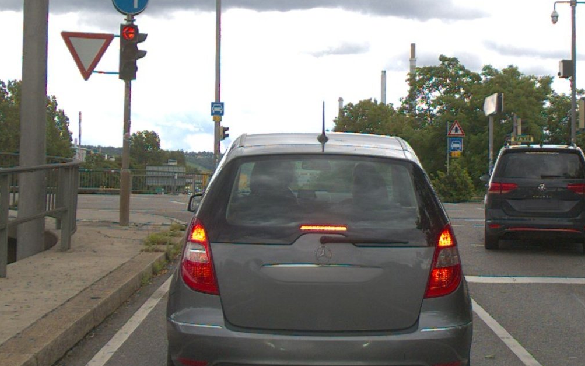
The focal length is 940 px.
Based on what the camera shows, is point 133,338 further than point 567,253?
No

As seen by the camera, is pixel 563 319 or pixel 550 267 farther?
pixel 550 267

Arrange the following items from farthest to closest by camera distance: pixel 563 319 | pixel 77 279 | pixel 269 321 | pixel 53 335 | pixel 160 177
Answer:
pixel 160 177
pixel 77 279
pixel 563 319
pixel 53 335
pixel 269 321

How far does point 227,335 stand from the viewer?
16.7 ft

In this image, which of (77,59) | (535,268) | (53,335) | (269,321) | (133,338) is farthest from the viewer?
(77,59)

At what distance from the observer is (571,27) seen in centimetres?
2906

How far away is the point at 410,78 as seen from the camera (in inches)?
2996

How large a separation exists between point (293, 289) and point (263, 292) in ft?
0.63

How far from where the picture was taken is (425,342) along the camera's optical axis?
16.5 ft

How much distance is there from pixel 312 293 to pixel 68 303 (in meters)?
3.35

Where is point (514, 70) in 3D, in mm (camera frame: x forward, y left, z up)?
(60506, -14430, 6925)

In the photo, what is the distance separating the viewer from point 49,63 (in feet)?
38.6

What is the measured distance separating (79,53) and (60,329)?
8917mm

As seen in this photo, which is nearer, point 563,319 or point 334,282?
point 334,282

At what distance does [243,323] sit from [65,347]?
198cm

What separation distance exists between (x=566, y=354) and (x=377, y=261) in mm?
2840

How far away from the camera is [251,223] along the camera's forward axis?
5.17m

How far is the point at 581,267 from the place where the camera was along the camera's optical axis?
12493 millimetres

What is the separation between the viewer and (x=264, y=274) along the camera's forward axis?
16.7ft

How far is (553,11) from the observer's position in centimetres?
2901

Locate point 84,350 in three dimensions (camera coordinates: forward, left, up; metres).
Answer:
(7.08, 1.53, -1.17)

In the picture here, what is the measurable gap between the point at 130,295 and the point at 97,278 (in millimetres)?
586

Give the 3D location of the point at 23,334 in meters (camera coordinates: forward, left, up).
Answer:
(6.62, 1.85, -0.99)
